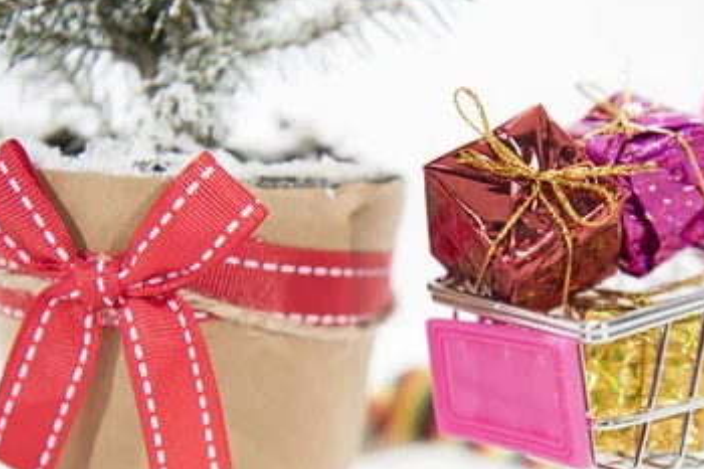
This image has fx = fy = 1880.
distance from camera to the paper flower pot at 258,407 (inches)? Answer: 12.8in
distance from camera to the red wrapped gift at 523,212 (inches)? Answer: 11.5in
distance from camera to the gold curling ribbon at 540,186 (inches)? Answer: 11.5in
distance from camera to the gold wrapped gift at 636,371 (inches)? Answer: 12.2in
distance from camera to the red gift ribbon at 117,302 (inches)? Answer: 12.1in
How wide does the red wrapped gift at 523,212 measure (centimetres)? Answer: 2.8cm
